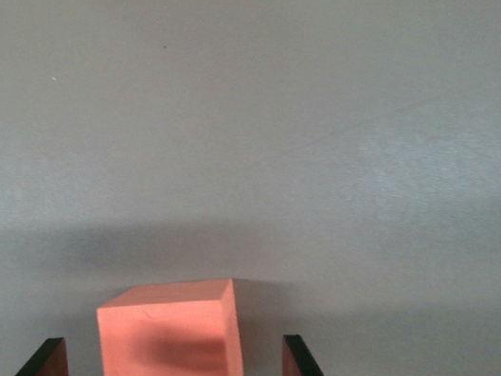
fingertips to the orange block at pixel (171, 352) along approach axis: 5 millimeters
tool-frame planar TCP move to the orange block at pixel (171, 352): left 2 millimeters / down 8 millimeters
